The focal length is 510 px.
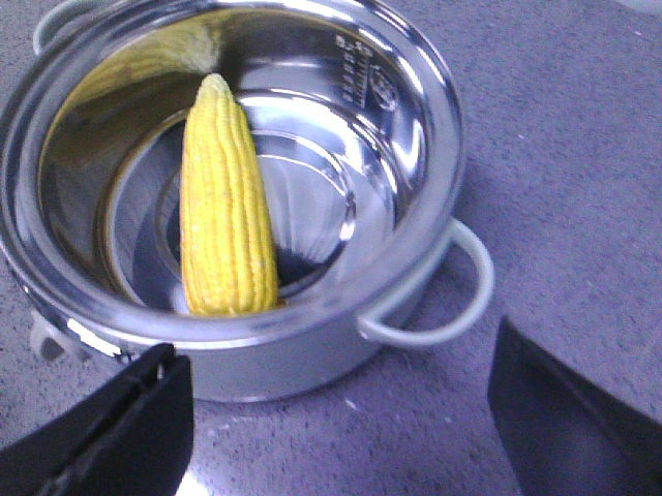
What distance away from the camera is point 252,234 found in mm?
283

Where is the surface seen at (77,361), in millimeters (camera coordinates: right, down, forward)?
(-167, 83, 342)

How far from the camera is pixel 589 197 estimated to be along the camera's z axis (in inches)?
15.80

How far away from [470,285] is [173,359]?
0.294 meters

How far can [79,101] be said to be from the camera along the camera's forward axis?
29.1 centimetres

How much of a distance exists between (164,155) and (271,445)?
204mm

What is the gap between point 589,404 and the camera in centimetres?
8.2

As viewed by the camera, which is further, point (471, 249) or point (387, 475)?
point (387, 475)

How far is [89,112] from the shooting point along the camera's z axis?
0.300 metres

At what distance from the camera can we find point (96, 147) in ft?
1.020

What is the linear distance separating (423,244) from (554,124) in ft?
0.892

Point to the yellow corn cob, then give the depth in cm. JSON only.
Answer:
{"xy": [223, 208], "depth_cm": 28.5}

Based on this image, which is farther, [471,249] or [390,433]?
[390,433]

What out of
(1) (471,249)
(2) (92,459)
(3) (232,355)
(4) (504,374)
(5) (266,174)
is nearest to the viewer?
(2) (92,459)

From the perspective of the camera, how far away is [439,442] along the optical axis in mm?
319

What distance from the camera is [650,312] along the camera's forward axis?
1.176ft

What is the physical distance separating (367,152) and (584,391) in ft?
0.870

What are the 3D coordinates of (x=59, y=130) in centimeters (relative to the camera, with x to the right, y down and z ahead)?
(-14.7, -5.8, 28.2)
